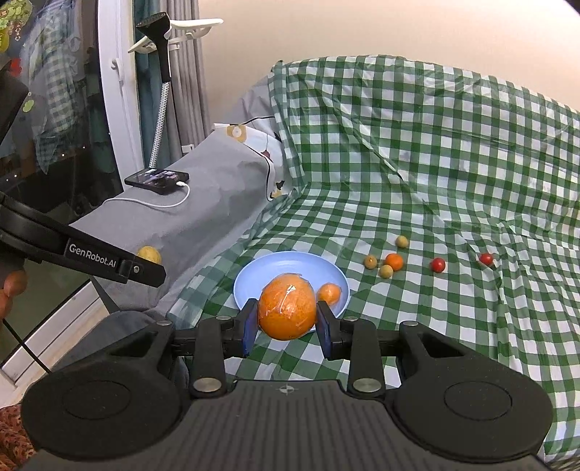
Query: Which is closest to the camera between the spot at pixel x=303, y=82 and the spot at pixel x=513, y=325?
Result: The spot at pixel x=513, y=325.
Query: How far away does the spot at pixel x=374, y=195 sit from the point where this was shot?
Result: 0.731 metres.
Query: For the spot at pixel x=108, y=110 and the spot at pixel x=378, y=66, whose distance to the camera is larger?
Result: The spot at pixel x=108, y=110.
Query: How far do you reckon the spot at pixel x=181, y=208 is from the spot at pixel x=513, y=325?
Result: 0.665 metres.
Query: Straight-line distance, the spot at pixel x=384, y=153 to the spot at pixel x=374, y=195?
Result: 0.127 metres.
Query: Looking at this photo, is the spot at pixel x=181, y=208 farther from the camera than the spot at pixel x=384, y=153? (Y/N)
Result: N.
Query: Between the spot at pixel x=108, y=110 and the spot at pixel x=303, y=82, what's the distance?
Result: 0.856 metres.
